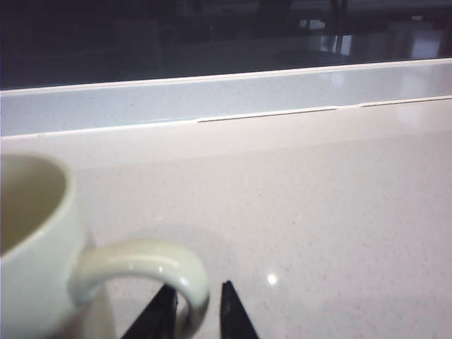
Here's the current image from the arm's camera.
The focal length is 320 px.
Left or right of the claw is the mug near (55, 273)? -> I'm going with left.
